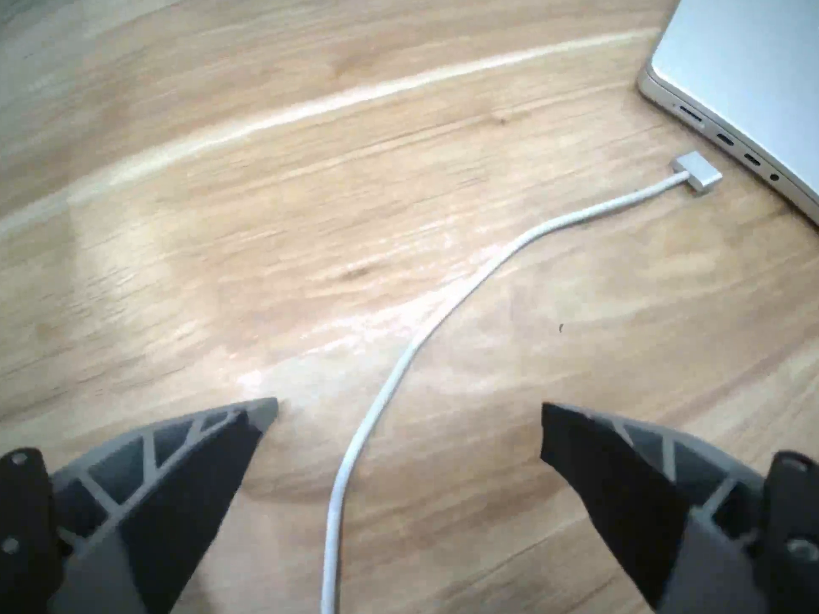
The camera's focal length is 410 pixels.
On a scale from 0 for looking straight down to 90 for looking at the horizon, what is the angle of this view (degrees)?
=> approximately 15°
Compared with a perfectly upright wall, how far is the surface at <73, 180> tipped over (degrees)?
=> approximately 90°
